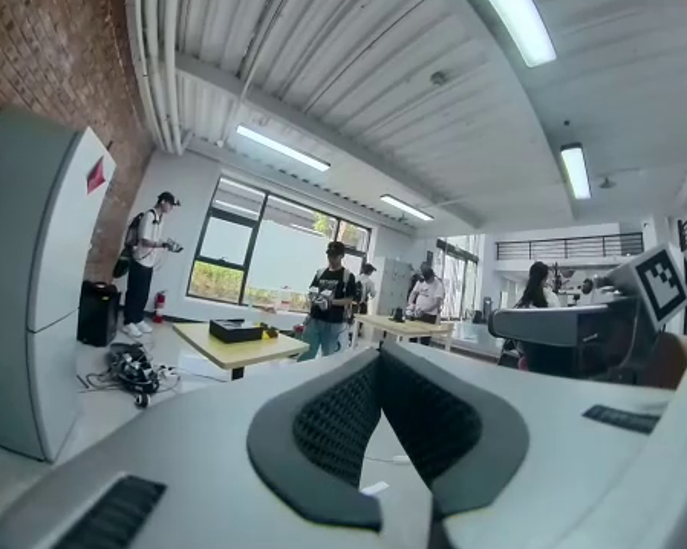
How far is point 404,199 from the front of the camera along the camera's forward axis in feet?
13.15

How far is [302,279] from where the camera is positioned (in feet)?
15.54

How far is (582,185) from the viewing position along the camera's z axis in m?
1.63

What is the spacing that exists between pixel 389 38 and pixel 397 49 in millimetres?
108

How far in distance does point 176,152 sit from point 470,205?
5071 millimetres

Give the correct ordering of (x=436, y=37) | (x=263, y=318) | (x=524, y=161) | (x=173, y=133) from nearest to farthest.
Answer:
(x=436, y=37), (x=524, y=161), (x=173, y=133), (x=263, y=318)

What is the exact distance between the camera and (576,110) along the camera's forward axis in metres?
1.10

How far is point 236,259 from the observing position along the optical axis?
13.357 feet

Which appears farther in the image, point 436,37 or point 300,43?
point 300,43

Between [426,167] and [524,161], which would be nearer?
[524,161]

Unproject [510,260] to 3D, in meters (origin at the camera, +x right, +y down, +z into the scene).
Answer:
(3.381, -0.179, 4.023)

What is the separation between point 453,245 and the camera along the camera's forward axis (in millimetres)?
4704

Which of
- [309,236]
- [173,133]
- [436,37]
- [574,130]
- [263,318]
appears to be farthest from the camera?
[309,236]

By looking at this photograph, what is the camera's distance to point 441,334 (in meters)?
2.77

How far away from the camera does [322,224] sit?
4.91 metres

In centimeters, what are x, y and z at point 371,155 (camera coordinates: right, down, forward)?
(33.4, -154.4, 272.8)

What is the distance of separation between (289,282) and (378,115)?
3437 millimetres

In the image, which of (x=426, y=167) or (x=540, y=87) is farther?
(x=426, y=167)

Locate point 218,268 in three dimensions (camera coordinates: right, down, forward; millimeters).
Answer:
(-2192, -57, 3908)

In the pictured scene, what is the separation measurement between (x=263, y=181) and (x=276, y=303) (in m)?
2.33

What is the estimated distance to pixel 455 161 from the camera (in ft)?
8.25

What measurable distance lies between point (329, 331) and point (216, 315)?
8.248 feet

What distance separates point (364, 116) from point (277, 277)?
129.23 inches
